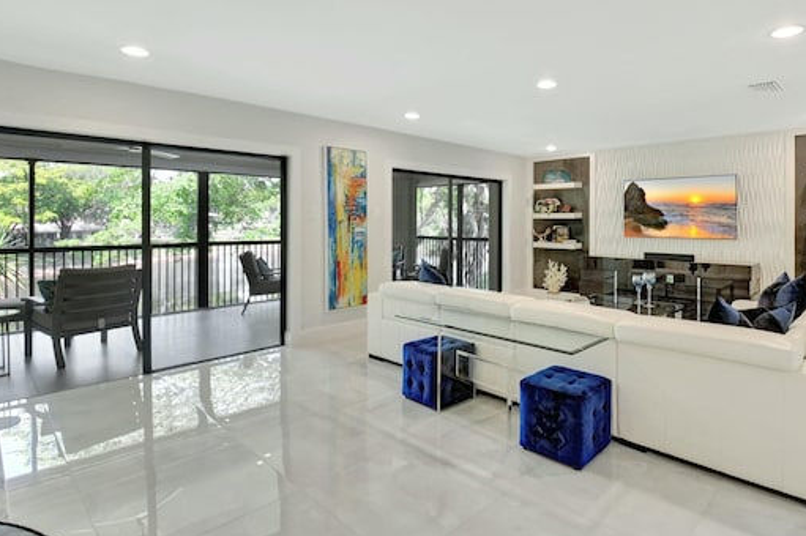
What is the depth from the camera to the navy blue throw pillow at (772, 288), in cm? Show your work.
Edges: (784, 272), (762, 308)
Actual span across the line of sight ≈ 35.6 cm
Span in pixels = √((784 - 762)² + (308 - 272)²) = 42 px
Focal length ≈ 480 px
Distance = focal length × actual span / span in pixels = 480 × 35.6 / 42 = 406.9 cm
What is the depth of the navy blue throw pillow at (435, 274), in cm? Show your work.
Edges: (417, 276), (449, 282)
Actual span across the line of sight ≈ 31.4 cm
Span in pixels = √((449 - 417)² + (282 - 276)²) = 33 px
Distance = focal length × actual span / span in pixels = 480 × 31.4 / 33 = 456.7 cm
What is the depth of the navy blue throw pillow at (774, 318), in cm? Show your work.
Edges: (753, 326), (796, 315)
Actual span across the line of sight ≈ 25.1 cm
Span in pixels = √((796 - 753)² + (326 - 315)²) = 44 px
Distance = focal length × actual span / span in pixels = 480 × 25.1 / 44 = 273.8 cm
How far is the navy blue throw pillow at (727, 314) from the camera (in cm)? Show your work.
Edges: (707, 317), (752, 324)
Actual span across the line of sight ≈ 26.6 cm
Span in pixels = √((752 - 707)² + (324 - 317)²) = 46 px
Distance = focal length × actual span / span in pixels = 480 × 26.6 / 46 = 277.6 cm
